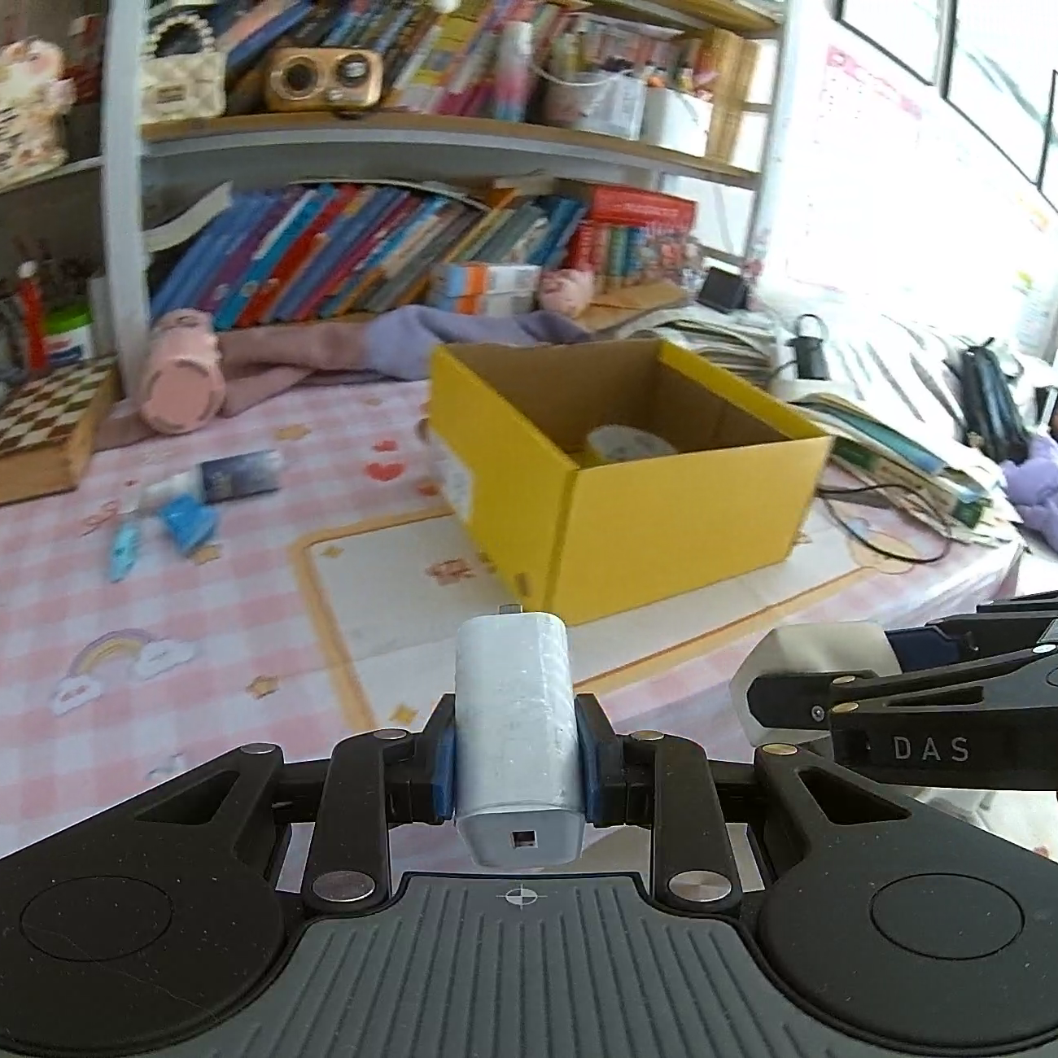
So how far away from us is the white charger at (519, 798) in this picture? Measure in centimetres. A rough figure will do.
11 centimetres
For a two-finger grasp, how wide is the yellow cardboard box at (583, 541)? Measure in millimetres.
295 millimetres
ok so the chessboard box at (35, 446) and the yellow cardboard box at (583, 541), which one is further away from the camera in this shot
the chessboard box
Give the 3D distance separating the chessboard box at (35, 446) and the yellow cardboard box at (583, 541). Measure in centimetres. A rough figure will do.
50 centimetres
